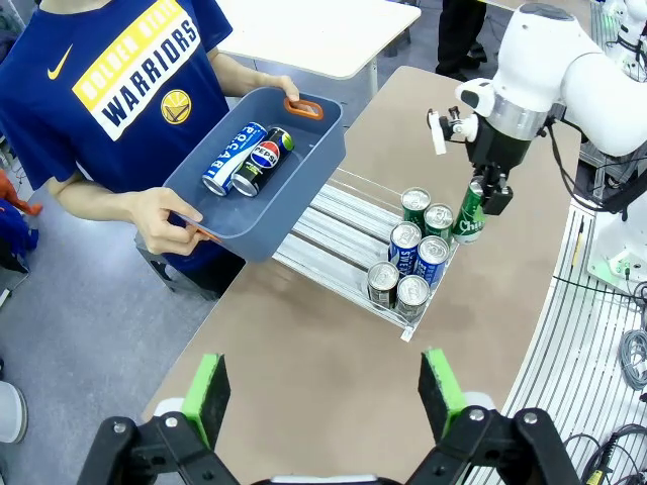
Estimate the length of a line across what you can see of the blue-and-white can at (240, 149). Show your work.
Actual size ~ 14.2 cm
Endpoints: (210, 190), (260, 124)
Size in the image = sqrt((260 - 210)**2 + (190 - 124)**2) = 83 px
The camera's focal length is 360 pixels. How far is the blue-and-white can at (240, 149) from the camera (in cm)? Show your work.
Distance = focal length * actual size / size in the image = 360 * 14.2 / 83 = 61.6 cm
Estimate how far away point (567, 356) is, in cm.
69.3
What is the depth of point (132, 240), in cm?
198.0
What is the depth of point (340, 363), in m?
0.652
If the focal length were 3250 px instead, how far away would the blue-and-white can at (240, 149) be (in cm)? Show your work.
Distance = focal length * actual size / size in the image = 3250 * 14.2 / 83 = 556.0 cm
